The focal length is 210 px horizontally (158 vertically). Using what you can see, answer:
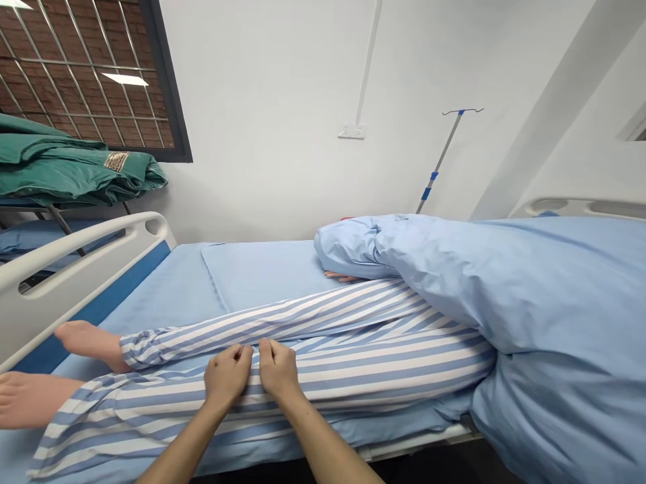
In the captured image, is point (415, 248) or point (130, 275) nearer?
point (415, 248)

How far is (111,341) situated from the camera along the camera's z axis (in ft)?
1.235

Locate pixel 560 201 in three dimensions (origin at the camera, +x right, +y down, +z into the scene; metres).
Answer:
(1.307, -0.299, 1.306)

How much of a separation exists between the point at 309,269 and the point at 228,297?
0.325 metres

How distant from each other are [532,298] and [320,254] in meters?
0.565

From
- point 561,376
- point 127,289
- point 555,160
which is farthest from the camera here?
point 555,160

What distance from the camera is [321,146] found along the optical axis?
1297mm

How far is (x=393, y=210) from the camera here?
1.548 m

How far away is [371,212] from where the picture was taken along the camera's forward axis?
1.540 meters

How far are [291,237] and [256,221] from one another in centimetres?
29.9

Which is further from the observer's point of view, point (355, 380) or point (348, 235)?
point (348, 235)

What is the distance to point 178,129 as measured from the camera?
109.0 cm

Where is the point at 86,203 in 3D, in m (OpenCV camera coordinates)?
(-1.143, -0.245, 0.892)

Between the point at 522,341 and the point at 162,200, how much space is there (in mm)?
1805

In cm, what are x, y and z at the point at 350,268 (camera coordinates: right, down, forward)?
(9.6, 12.6, 75.6)

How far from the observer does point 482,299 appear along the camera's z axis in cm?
39.6

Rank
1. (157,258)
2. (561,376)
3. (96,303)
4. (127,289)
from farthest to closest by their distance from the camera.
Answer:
(157,258) > (127,289) > (96,303) > (561,376)

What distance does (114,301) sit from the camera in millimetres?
557

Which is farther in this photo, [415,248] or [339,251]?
[339,251]

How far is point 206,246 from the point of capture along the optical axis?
959 millimetres

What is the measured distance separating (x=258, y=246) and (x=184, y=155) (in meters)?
0.899

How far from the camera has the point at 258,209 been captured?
1.401 m

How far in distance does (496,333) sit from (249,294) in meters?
0.611
